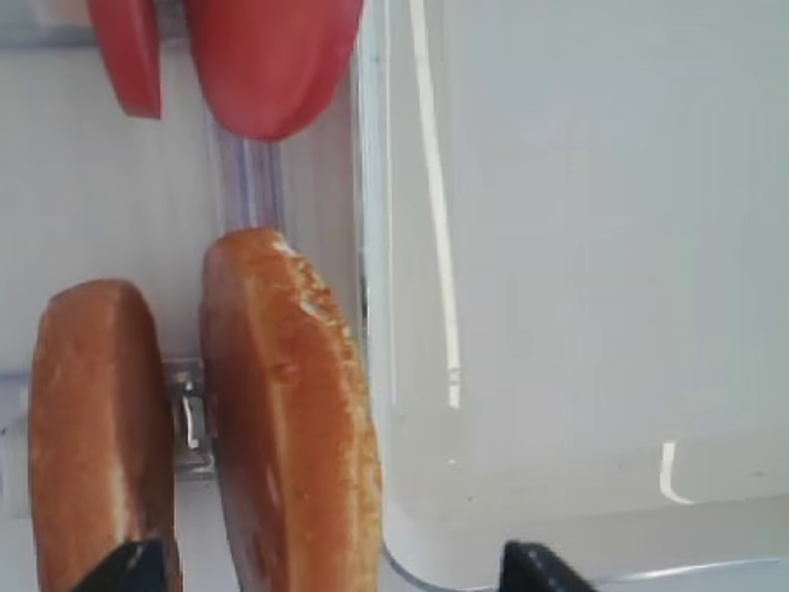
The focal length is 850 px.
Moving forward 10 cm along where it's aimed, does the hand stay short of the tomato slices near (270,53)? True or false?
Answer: False.
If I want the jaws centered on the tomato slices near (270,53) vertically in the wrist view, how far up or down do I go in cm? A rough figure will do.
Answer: Go 7 cm up.
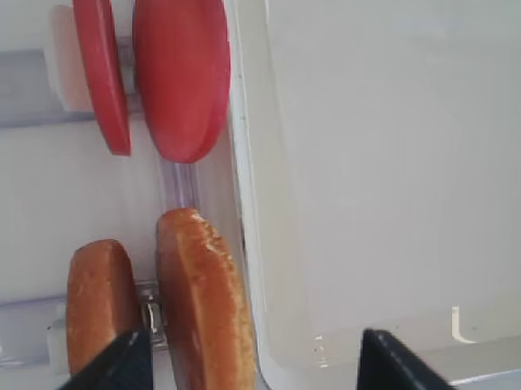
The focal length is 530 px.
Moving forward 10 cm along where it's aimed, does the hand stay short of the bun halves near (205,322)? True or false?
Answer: False.
